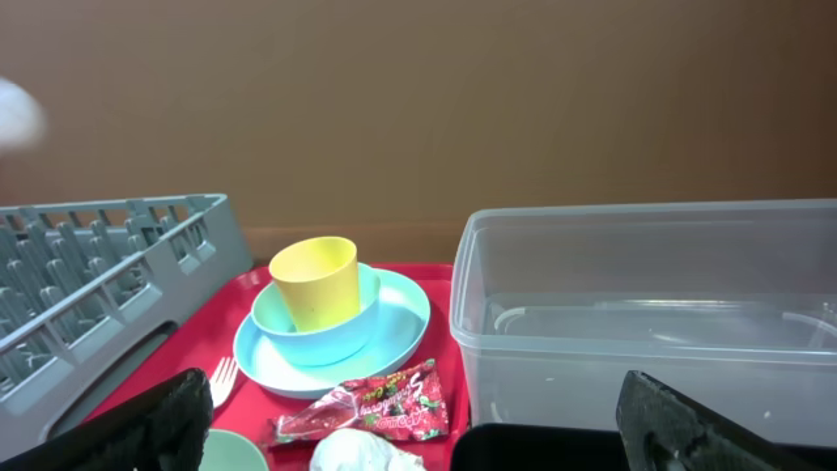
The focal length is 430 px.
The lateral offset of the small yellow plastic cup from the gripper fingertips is 9 cm to the left.
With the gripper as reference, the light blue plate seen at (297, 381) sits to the left.
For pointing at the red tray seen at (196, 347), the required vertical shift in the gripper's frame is down.
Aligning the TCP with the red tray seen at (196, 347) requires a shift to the left.
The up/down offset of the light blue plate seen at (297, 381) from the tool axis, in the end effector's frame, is 18 cm down.
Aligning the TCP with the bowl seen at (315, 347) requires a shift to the left.
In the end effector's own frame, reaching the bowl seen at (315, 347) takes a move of 8 cm to the left, 16 cm down and 20 cm forward.
